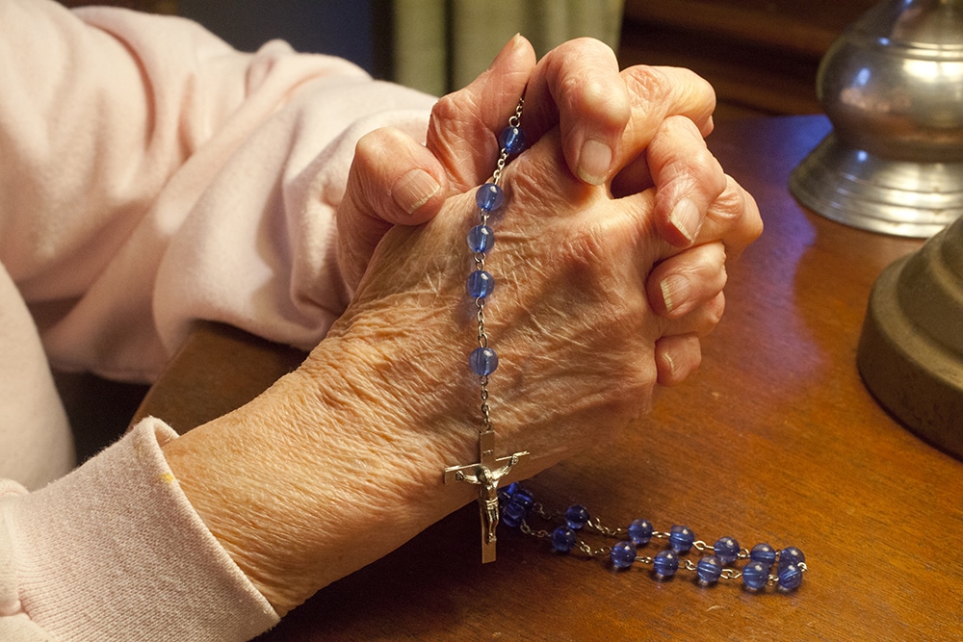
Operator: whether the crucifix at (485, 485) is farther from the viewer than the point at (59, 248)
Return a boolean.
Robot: false
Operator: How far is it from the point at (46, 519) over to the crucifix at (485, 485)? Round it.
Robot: roughly 13 cm
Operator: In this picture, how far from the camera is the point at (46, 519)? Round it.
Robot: About 33 cm from the camera.
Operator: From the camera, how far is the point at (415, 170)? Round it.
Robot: 36 cm or so.
